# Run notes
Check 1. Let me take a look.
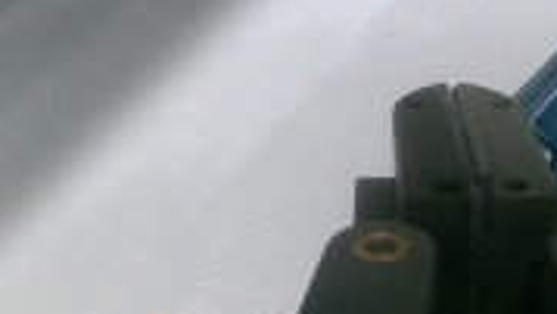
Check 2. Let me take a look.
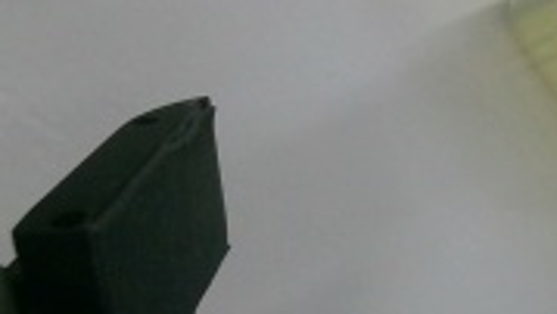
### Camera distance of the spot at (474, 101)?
approx. 201 millimeters

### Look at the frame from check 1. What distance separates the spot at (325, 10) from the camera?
approx. 168 millimeters

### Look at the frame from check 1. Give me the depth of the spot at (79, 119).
approx. 169 millimeters

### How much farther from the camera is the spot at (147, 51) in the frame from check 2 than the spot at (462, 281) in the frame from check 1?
106 millimeters

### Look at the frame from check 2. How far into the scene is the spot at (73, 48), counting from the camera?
approx. 186 millimeters

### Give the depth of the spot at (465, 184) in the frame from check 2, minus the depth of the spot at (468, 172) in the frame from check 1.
101 millimeters

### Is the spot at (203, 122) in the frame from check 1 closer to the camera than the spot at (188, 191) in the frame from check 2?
no

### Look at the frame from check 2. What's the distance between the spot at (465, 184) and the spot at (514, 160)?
approx. 20 millimeters

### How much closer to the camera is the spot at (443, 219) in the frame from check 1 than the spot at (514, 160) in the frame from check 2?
111 millimeters

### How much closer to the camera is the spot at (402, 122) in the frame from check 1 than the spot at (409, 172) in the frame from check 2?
81 millimeters

